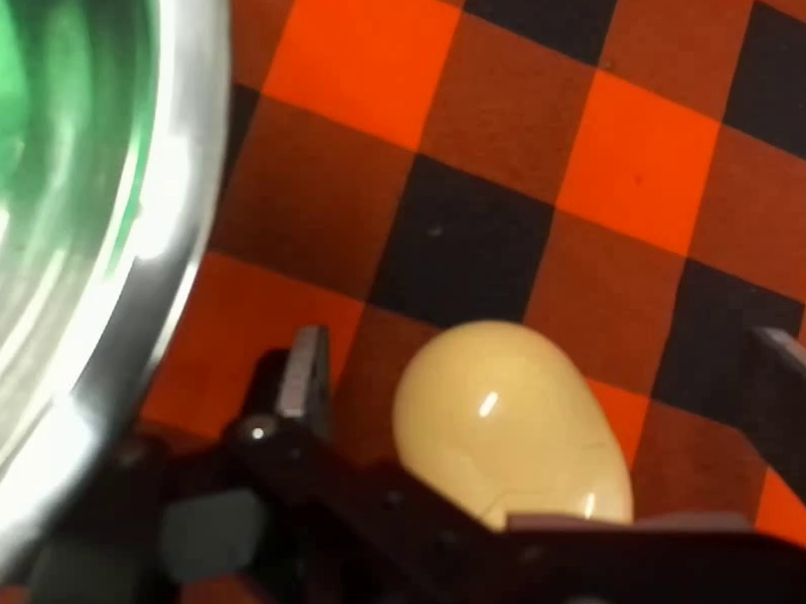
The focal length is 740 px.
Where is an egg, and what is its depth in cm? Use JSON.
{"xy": [510, 419], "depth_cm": 15.0}
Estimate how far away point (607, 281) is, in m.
0.198
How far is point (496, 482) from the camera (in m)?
0.148
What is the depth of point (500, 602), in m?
0.075
